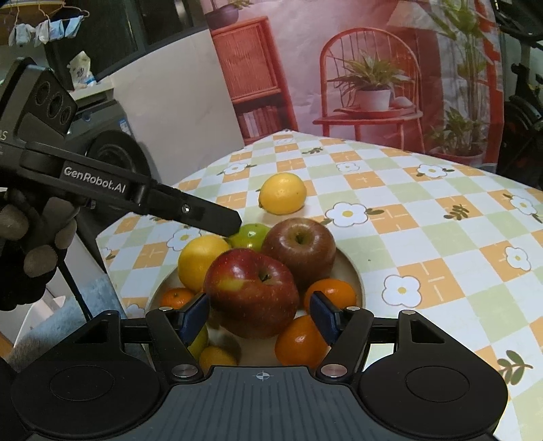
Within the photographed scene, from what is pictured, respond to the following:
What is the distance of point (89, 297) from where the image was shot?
0.29 m

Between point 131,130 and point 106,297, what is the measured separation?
1.21 m

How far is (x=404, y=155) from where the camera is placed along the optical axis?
1.354 feet

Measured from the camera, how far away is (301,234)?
204mm

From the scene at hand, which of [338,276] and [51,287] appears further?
[51,287]

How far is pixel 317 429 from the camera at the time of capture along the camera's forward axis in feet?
0.12

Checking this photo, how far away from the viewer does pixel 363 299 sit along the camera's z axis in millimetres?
175

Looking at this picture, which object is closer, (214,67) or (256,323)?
(256,323)

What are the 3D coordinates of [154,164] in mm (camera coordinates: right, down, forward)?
(-593, -409, 1295)

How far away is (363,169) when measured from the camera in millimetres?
396

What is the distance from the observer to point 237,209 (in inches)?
15.05

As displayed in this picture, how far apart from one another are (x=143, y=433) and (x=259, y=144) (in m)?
0.65

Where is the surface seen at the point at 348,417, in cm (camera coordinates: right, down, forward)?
(1.7, 3.6, 3.9)

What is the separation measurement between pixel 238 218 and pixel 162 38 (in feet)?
4.71

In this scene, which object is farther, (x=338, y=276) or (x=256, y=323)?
(x=338, y=276)

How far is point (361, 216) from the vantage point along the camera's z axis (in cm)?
29.7

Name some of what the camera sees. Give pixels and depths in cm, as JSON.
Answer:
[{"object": "loose lemon", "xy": [282, 193], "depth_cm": 30.8}, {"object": "yellow lemon", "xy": [200, 261], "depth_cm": 21.9}, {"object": "bright red apple", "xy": [251, 291], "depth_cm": 12.4}, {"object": "darker red apple", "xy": [300, 247], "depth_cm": 19.6}, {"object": "round plate", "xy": [355, 271], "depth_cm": 19.7}, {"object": "washing machine", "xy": [112, 149], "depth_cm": 101.5}]

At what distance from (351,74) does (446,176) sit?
2.032 ft
